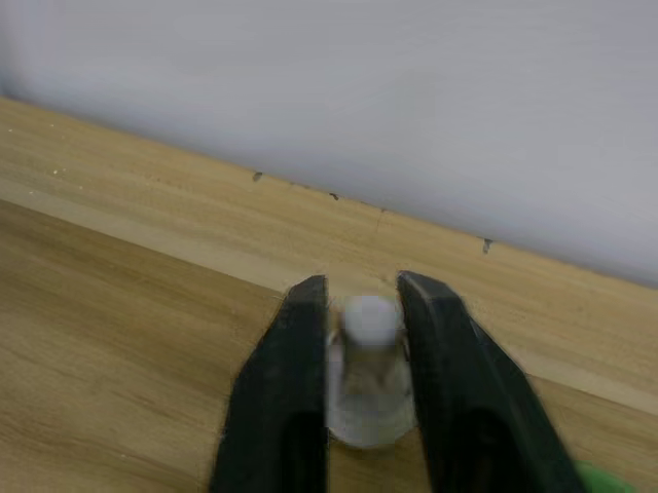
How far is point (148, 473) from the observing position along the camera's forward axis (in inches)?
3.93

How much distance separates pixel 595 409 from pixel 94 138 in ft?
0.717

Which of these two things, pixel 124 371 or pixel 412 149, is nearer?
pixel 124 371

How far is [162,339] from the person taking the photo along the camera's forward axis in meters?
0.123

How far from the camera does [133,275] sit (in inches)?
5.29

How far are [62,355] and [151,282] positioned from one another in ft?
0.107

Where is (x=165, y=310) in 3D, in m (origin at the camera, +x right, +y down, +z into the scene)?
(-0.053, 0.020, 0.129)

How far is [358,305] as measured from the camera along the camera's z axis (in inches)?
3.52

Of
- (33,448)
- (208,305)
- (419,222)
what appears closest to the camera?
(33,448)

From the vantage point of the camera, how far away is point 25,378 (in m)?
0.108

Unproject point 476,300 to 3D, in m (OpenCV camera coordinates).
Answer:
(0.054, 0.019, 0.149)

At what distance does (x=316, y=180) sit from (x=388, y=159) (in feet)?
0.116

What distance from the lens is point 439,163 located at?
163mm

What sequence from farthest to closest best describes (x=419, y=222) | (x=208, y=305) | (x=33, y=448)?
(x=419, y=222) > (x=208, y=305) > (x=33, y=448)

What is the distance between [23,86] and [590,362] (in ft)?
0.905

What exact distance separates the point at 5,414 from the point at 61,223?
6.8 cm

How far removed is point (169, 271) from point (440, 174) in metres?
0.112

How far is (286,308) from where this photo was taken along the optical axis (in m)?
0.081

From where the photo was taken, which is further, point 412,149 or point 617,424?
point 412,149

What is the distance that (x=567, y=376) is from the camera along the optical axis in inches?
5.20

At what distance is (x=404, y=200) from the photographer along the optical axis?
0.178 meters

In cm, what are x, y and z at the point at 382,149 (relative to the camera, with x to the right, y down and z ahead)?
(2.2, -4.1, 16.5)
